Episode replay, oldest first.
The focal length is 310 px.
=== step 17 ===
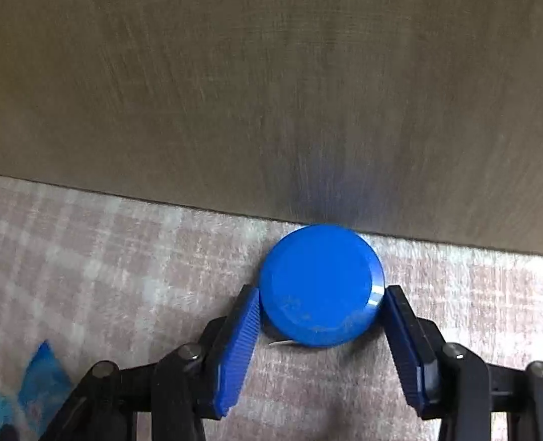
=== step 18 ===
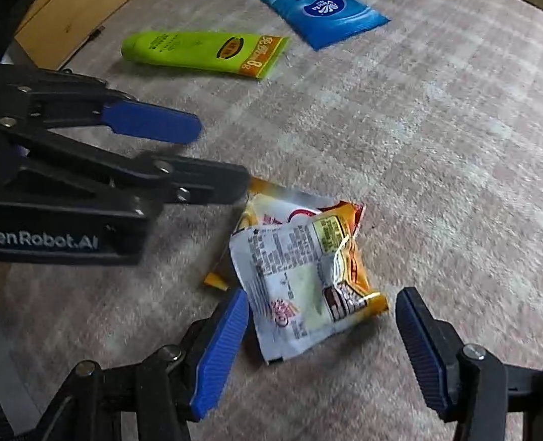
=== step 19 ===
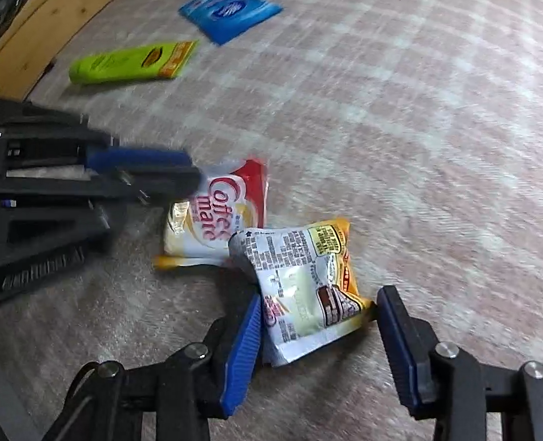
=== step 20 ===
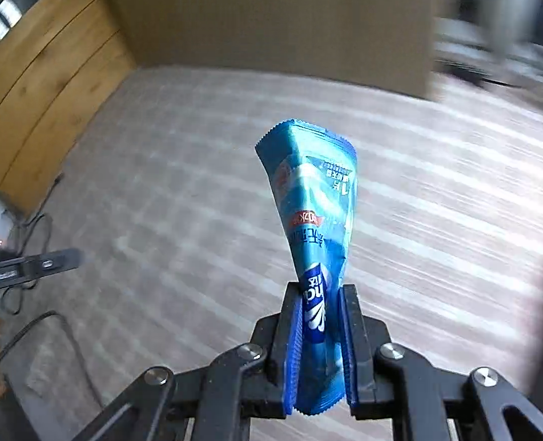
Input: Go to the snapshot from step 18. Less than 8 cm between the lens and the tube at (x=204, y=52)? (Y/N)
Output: N
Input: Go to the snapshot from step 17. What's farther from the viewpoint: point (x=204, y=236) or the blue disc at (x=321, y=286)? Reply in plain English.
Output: I'd go with point (x=204, y=236).
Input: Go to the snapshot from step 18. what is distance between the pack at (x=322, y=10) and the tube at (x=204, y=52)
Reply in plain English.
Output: approx 10.0 cm
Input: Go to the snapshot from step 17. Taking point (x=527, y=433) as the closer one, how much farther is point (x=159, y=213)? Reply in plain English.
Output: I'd say 11.7 cm.
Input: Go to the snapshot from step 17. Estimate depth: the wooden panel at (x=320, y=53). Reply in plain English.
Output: It's roughly 6.6 cm from the lens.
